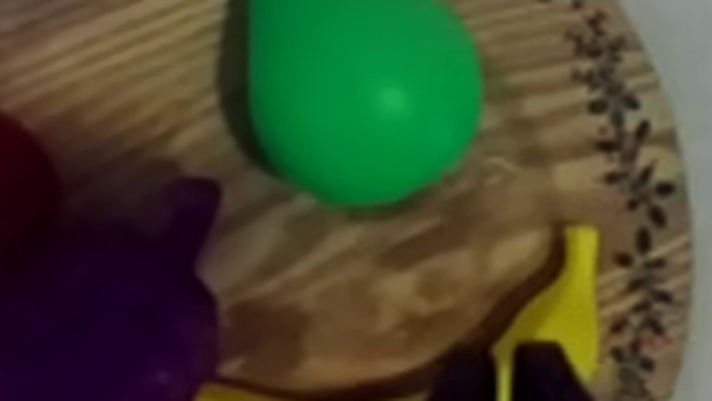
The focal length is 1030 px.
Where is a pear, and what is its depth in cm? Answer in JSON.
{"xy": [365, 75], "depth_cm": 28.8}
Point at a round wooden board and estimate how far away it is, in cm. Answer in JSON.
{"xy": [43, 3], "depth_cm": 29.8}
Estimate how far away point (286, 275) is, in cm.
34.0
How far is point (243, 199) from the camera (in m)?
0.33
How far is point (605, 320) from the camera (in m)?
0.38
